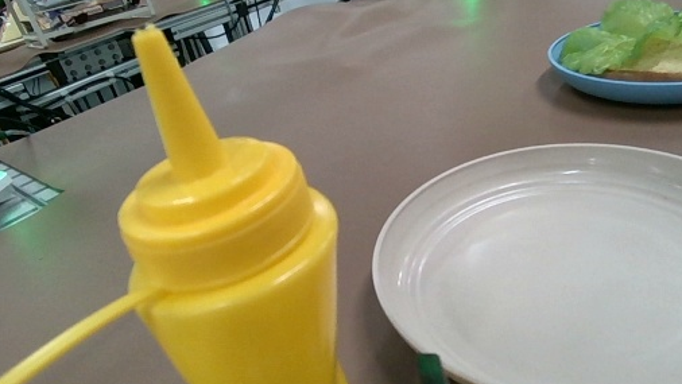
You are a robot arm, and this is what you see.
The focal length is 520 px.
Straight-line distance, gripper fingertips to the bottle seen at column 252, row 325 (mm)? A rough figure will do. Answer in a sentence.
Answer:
The gap from the gripper tips to the bottle seen at column 252, row 325 is around 71 mm.
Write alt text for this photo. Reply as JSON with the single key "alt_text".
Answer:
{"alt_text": "A yellow squeeze bottle beside an empty off-white plate on a brown-grey table, with lettuce on bread on a blue plate behind."}
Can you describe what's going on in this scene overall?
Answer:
A brown-grey tabletop looks set up for making a sandwich, with a yellow squeeze bottle and an empty off-white plate in the foreground. Behind them, a blue plate holds what looks like bread topped with green lettuce. Metal framing and cables are visible in the background at the upper left.
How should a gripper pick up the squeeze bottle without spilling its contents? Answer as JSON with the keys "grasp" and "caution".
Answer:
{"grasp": "Close gently around the sides of the body, below the cap, and keep it upright while lifting.", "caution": "Avoid squeezing hard, since the soft body could push any contents out of the nozzle."}
